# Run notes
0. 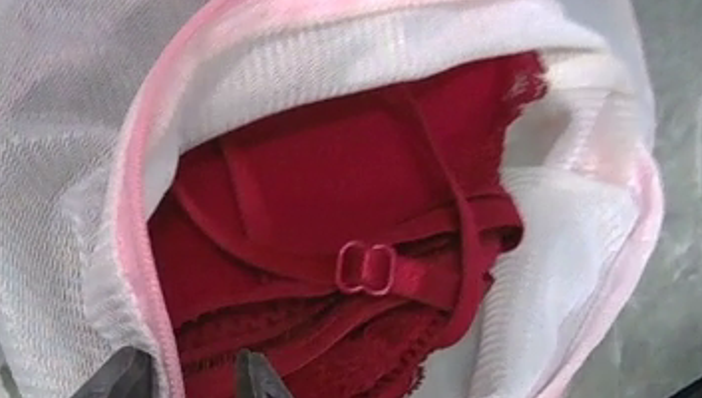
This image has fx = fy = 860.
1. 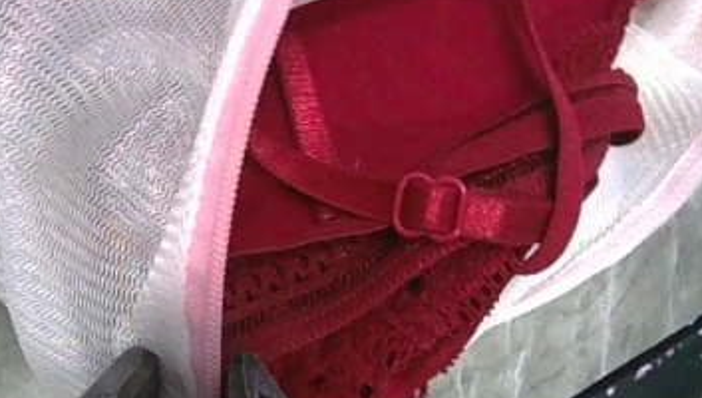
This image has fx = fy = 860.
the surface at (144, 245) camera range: 13 centimetres
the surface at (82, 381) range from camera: 14 centimetres
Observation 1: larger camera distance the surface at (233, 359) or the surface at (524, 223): The surface at (524, 223)
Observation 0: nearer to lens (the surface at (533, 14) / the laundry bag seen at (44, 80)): The laundry bag seen at (44, 80)
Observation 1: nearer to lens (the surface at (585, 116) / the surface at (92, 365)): The surface at (92, 365)
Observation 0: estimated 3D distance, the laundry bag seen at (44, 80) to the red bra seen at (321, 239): 7 centimetres
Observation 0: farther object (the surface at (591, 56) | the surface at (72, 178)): The surface at (591, 56)
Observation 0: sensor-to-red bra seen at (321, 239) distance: 18 centimetres
